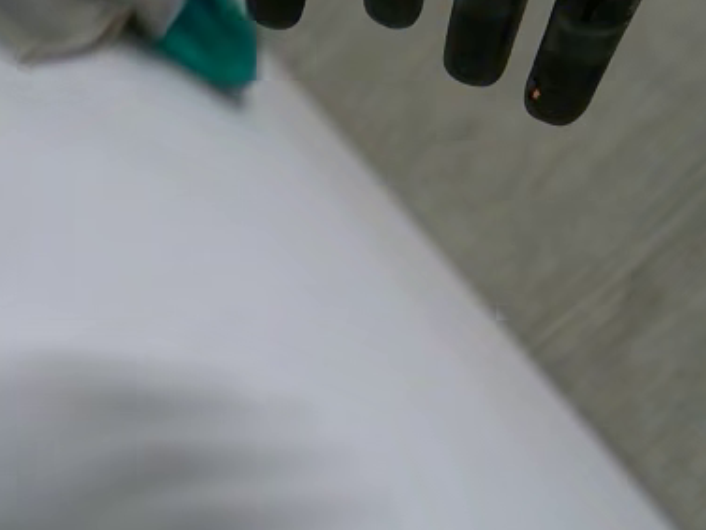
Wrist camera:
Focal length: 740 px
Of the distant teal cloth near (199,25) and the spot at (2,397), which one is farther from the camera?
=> The distant teal cloth near (199,25) is further.
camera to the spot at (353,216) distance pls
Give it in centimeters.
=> Looks like 62.0 centimeters.
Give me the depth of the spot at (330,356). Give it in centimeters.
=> About 37.9 centimeters.
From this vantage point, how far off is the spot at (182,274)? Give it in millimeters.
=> I'd say 335 millimeters.
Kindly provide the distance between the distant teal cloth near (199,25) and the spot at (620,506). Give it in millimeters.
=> 462 millimeters
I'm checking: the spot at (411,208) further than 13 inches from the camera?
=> yep
